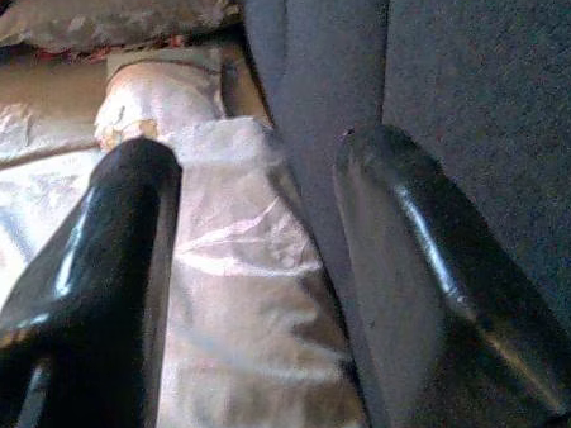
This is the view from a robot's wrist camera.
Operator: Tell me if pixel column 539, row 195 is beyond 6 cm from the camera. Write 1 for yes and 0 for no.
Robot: 1
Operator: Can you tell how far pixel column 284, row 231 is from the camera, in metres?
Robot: Roughly 0.421 m.
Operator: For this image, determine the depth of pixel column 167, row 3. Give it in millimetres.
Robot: About 851 mm from the camera.
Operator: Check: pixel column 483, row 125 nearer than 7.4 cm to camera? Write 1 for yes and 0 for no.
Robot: 0
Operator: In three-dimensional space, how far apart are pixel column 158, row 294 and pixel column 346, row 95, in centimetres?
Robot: 25.4 cm or so.
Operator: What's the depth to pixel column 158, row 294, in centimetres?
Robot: It's about 6.9 cm away.
